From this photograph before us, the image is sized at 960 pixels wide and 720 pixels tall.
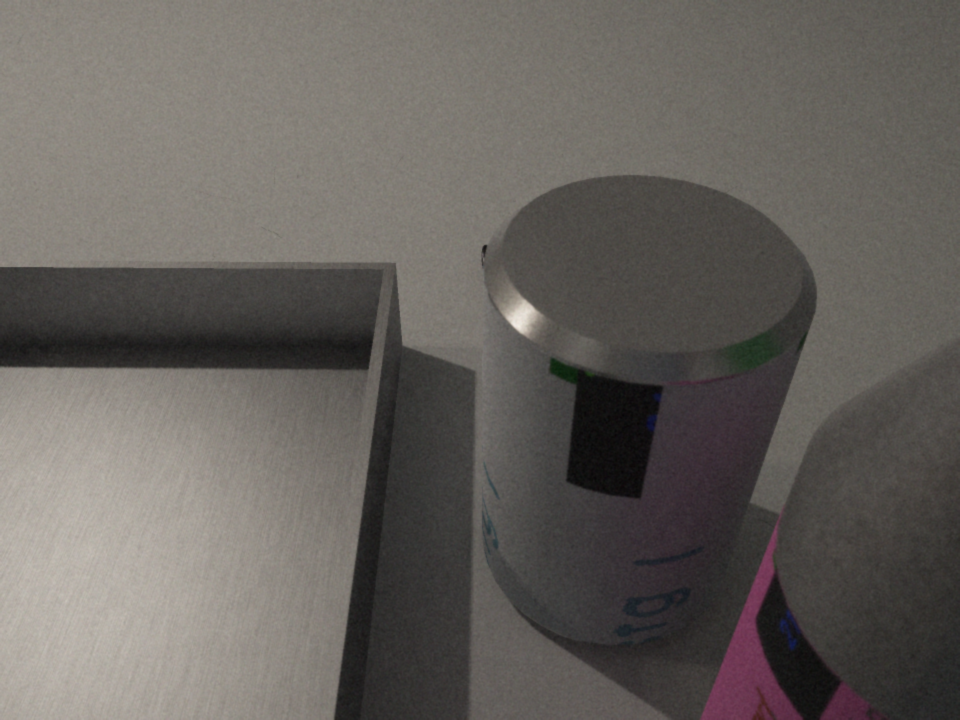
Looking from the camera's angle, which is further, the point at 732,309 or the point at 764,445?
the point at 764,445

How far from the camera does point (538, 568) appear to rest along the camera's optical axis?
22.5cm

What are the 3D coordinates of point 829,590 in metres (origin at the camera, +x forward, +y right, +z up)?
(0.123, 0.050, -0.033)

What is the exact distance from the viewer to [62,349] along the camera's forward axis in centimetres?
32.8

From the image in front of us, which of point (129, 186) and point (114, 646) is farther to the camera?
point (129, 186)

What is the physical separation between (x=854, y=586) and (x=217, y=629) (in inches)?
7.15

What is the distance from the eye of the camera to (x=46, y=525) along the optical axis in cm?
26.8

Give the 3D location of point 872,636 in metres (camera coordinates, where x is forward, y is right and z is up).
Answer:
(0.118, 0.054, -0.038)

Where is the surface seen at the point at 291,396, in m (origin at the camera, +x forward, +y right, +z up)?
(0.309, -0.068, -0.013)

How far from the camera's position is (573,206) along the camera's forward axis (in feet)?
0.68

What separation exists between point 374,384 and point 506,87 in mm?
290

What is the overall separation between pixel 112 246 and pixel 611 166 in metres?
0.24

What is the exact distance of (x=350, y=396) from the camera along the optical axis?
309 mm

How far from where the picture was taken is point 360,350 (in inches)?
12.88

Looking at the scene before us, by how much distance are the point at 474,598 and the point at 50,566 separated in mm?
127

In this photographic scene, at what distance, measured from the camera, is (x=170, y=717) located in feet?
0.73

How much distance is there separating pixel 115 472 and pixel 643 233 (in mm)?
191

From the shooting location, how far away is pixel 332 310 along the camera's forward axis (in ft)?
1.04

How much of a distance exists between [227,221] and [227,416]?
12.9 cm

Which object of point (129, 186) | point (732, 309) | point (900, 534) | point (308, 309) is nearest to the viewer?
point (900, 534)

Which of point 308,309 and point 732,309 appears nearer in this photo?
point 732,309

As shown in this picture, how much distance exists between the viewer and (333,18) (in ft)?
1.87

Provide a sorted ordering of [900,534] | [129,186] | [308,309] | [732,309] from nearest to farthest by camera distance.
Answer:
[900,534] → [732,309] → [308,309] → [129,186]
